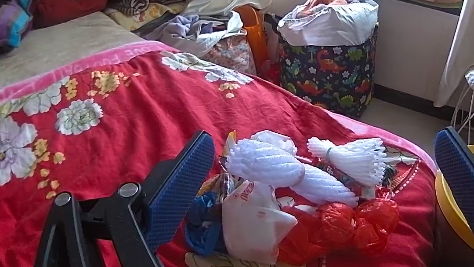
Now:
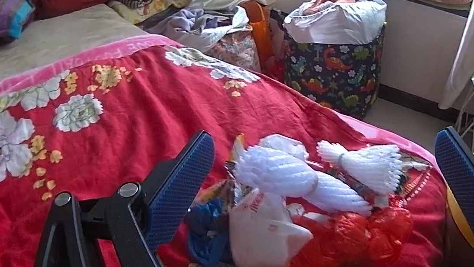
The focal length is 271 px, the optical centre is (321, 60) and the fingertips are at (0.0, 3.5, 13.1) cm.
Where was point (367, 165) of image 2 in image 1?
[353, 158]
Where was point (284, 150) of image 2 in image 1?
[273, 144]
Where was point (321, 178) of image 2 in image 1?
[308, 170]
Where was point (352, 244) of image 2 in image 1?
[338, 232]
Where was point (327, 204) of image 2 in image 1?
[314, 195]
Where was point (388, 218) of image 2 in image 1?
[374, 208]
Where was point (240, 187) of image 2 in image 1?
[232, 179]
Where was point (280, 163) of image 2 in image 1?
[266, 154]
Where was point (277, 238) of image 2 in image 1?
[265, 225]
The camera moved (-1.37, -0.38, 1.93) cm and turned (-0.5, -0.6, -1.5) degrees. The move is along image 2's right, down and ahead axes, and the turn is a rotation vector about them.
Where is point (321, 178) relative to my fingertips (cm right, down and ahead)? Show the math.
Same point in image 1: (308, 170)
Lens distortion: too large to triangulate
Depth by eye ≈ 24.4 cm
Right of the camera ≈ 0.0 cm
Down from the camera ≈ 11.4 cm
Offset = (right, down, depth) - fingertips = (0.0, 11.4, 24.4) - (0.0, 3.5, 13.1) = (0.0, 7.9, 11.3) cm
Between the fingers? no
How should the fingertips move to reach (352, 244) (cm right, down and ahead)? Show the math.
Same point in image 1: (338, 232)
Lens distortion: too large to triangulate
Depth by eye ≈ 20.6 cm
Right of the camera ≈ 2.9 cm
Down from the camera ≈ 16.9 cm
Offset = (right, down, depth) - fingertips = (2.9, 16.9, 20.6) - (0.0, 3.5, 13.1) = (2.9, 13.4, 7.5) cm
Between the fingers? no
